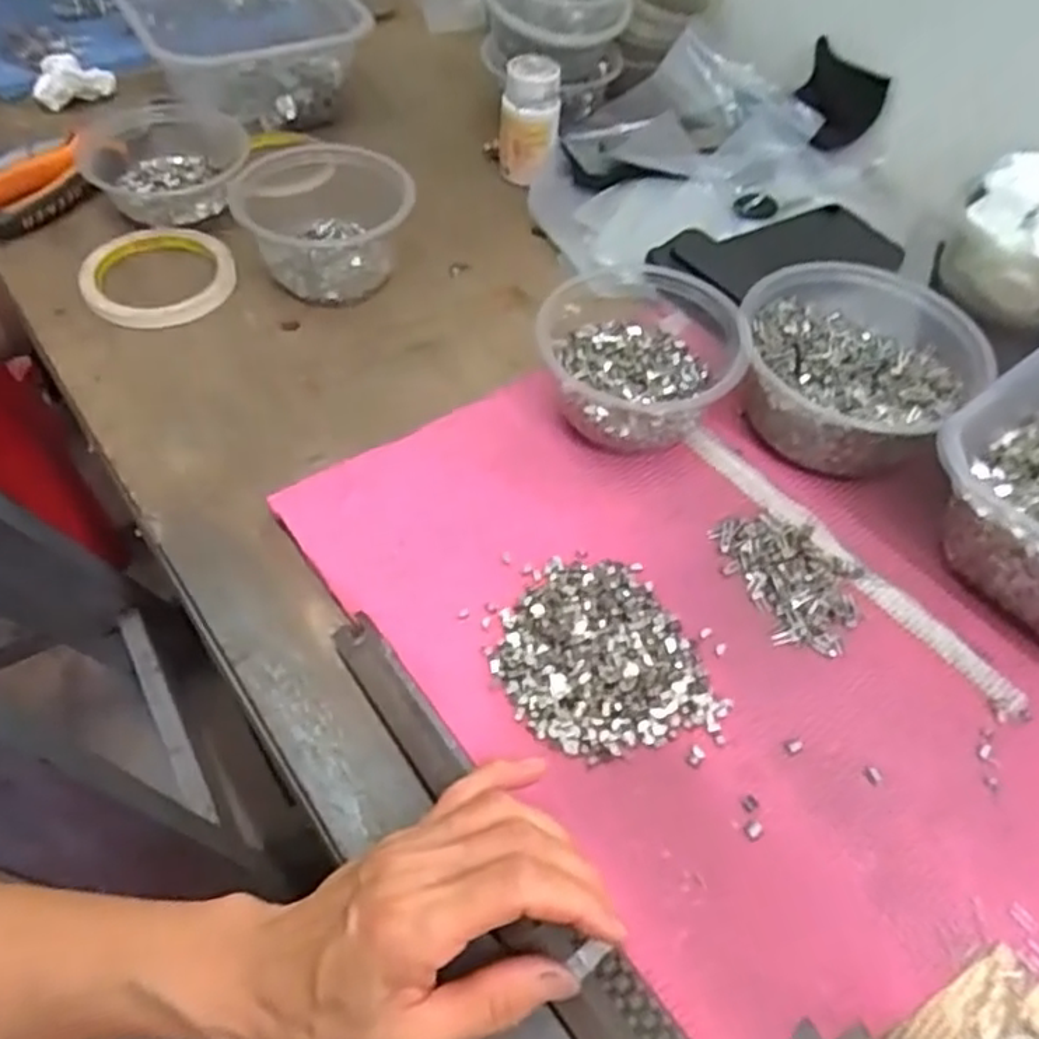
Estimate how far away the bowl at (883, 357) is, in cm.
48.8
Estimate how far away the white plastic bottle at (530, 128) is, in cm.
63.8
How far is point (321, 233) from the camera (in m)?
0.544
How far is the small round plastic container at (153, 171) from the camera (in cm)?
61.0
